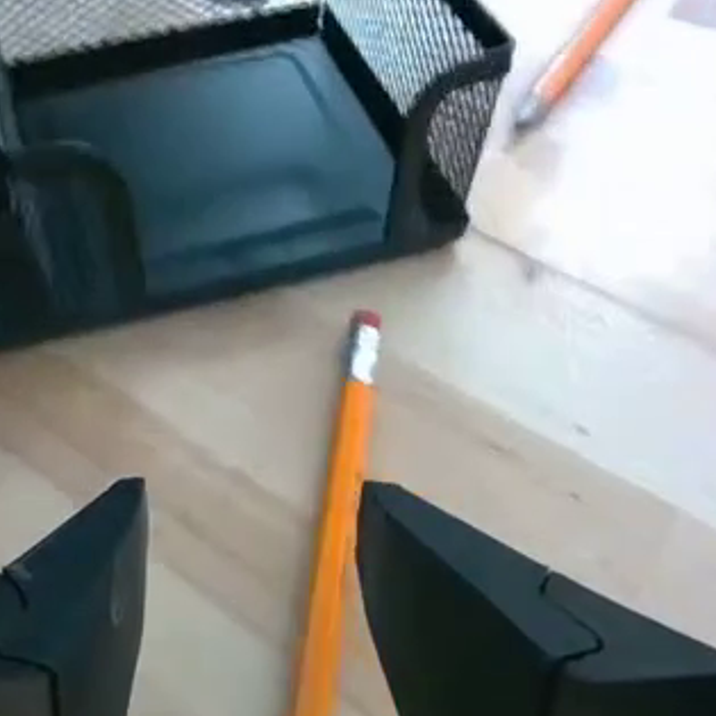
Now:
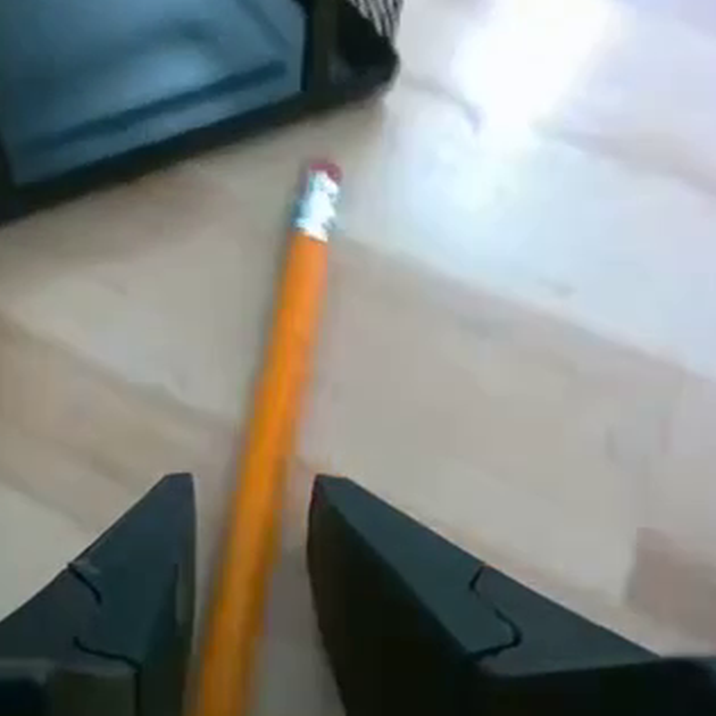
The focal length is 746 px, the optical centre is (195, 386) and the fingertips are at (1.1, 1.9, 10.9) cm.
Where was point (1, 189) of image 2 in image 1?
[136, 298]
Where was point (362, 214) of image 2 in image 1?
[428, 345]
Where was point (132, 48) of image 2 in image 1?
[252, 184]
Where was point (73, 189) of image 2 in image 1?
[189, 300]
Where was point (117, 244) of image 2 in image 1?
[219, 348]
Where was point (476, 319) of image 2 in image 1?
[503, 445]
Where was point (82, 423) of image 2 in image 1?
[177, 489]
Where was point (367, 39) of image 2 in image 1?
[443, 199]
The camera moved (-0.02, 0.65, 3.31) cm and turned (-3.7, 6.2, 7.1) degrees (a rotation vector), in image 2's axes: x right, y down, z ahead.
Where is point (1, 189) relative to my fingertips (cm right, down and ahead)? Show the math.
Same point in image 1: (136, 298)
Lens distortion: small
With the camera's turn undone = (136, 298) rotated by (3.7, -6.2, -7.1) degrees = (39, 260)
Shift in y = 260 − 189 = 71 px
Pixels from centre = 260 − 386 = -126 px
Depth = (focal length × move down − pixels from centre × move ahead) / shift = (746 × 0.65 − (-126) × 3.31) / 71 = (484.9 − (-417.06)) / 71 = 901.96 / 71 = 12.7 cm
Right of the camera = (x − centre x) × depth / focal length = (1 − 195) × 12.7 / 746 = -3.3 cm
Down from the camera = (y − centre y) × depth / focal length = (189 − 386) × 12.7 / 746 = -3.4 cm
From the fingertips = (right, down, depth) − fingertips = (-3.3, -3.4, 12.7) − (1.1, 1.9, 10.9) = (-4.4, -5.3, 1.8) cm
Would the fingertips close on that exact spot? no
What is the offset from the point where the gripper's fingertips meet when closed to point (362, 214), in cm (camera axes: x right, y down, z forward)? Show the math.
Same point in image 1: (428, 345)
Lens distortion: small
With the camera's turn undone = (428, 345) rotated by (3.7, -6.2, -7.1) degrees = (334, 275)
Shift in y = 275 − 214 = 61 px
Pixels from centre = 275 − 386 = -111 px
Depth = (focal length × move down − pixels from centre × move ahead) / shift = (746 × 0.65 − (-111) × 3.31) / 61 = (484.9 − (-367.41)) / 61 = 852.31 / 61 = 14.0 cm
Right of the camera = (x − centre x) × depth / focal length = (362 − 195) × 14.0 / 746 = 3.1 cm
Down from the camera = (y − centre y) × depth / focal length = (214 − 386) × 14.0 / 746 = -3.2 cm
From the fingertips = (right, down, depth) − fingertips = (3.1, -3.2, 14.0) − (1.1, 1.9, 10.9) = (2.0, -5.1, 3.1) cm
Would the fingertips close on that exact spot? no
